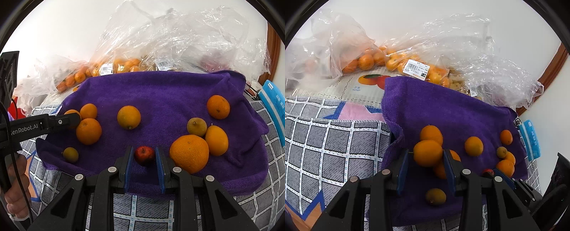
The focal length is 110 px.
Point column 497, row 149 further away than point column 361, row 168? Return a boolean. true
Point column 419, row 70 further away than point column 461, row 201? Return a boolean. true
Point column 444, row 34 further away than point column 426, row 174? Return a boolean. true
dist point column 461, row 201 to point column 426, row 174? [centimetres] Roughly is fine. approximately 6 centimetres
